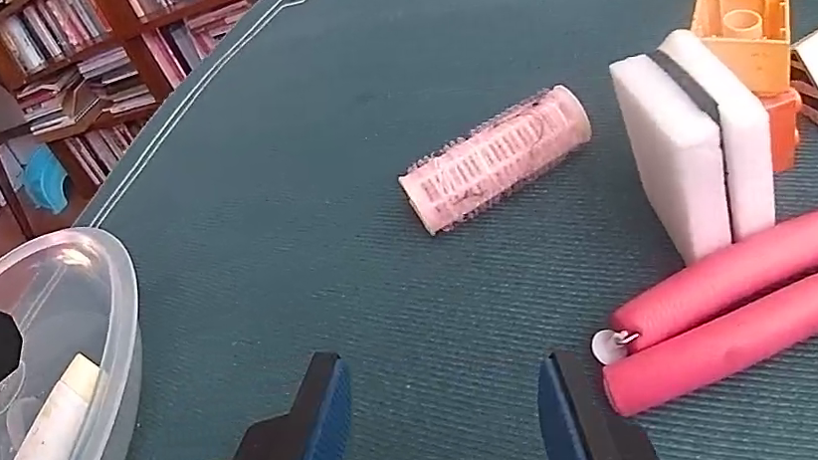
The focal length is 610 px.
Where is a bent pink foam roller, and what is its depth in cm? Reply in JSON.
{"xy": [777, 295], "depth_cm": 12.9}
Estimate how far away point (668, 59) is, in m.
0.144
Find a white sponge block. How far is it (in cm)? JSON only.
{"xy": [693, 144], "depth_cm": 12.1}
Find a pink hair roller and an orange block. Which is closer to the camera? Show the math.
Pink hair roller: at (494, 154), depth ≈ 20.1 cm
Orange block: at (742, 35), depth ≈ 14.9 cm
Depths: 14.9 < 20.1
Answer: orange block
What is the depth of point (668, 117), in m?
0.129
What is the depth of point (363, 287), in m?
0.208
